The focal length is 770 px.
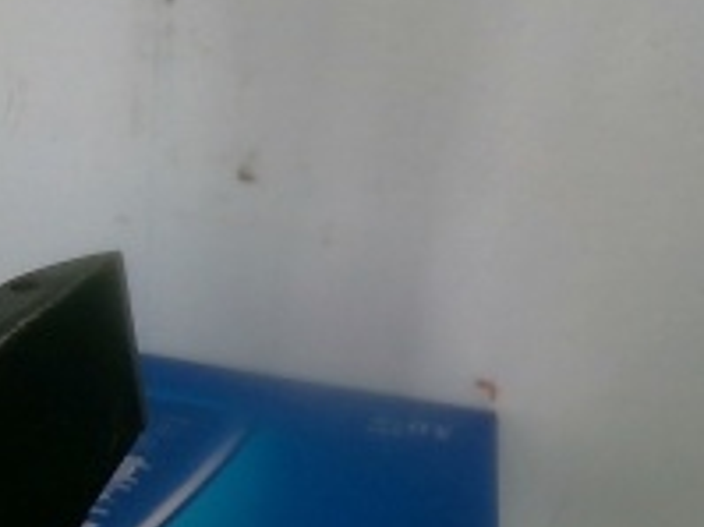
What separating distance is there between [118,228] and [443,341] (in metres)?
0.15

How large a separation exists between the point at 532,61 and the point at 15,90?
0.21 meters

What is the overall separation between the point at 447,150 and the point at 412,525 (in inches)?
5.75

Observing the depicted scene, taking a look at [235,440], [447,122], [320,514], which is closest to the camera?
[320,514]

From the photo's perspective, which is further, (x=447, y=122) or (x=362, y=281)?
(x=362, y=281)

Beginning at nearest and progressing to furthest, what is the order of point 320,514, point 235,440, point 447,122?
point 320,514 < point 235,440 < point 447,122

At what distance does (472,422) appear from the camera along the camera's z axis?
0.32 meters

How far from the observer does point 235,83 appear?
31.7 cm

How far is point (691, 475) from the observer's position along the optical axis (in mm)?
324

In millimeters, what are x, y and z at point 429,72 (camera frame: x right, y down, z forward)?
(31, -76, 303)

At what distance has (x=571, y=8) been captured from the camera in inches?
11.33

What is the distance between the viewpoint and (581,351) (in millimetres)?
319

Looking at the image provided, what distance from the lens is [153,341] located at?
350 millimetres

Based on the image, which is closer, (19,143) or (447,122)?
(447,122)

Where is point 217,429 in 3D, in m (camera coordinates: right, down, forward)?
(-0.048, 0.061, 0.289)

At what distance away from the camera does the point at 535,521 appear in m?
0.34

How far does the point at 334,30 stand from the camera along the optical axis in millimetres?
306

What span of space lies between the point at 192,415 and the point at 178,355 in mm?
57

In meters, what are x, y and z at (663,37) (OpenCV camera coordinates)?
(0.120, -0.088, 0.284)

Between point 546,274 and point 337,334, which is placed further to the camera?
point 337,334

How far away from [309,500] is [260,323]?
0.11 meters

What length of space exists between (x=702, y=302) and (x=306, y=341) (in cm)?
16.9

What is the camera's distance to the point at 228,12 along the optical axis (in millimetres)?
311
